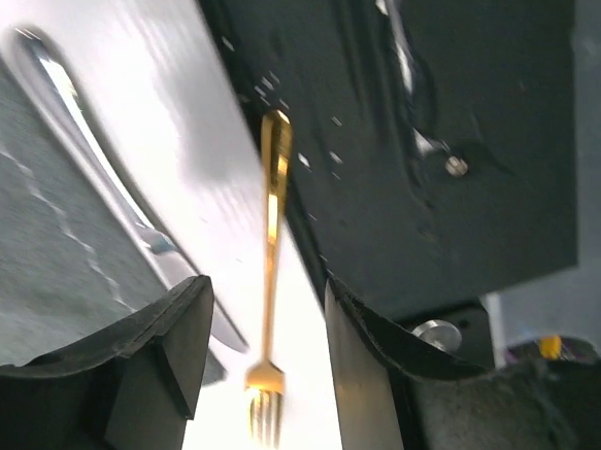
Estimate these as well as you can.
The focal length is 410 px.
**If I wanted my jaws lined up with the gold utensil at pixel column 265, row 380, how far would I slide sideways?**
0.5 cm to the left

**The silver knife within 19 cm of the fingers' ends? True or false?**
true

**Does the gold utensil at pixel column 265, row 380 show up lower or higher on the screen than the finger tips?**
lower

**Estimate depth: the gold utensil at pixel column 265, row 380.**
around 25.4 cm

